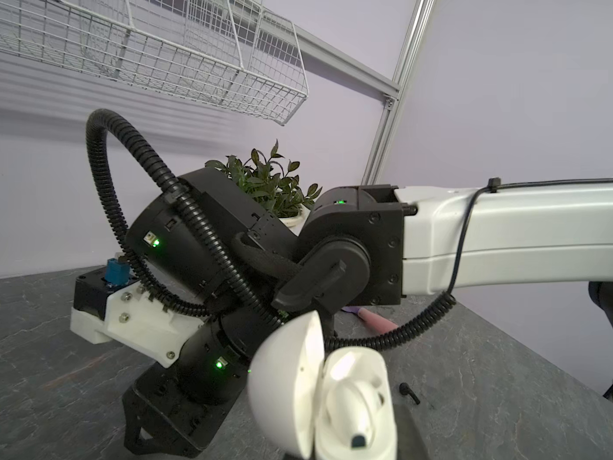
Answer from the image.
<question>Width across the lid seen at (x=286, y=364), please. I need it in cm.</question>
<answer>1.8 centimetres</answer>
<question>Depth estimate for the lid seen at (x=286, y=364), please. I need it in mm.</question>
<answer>74 millimetres</answer>
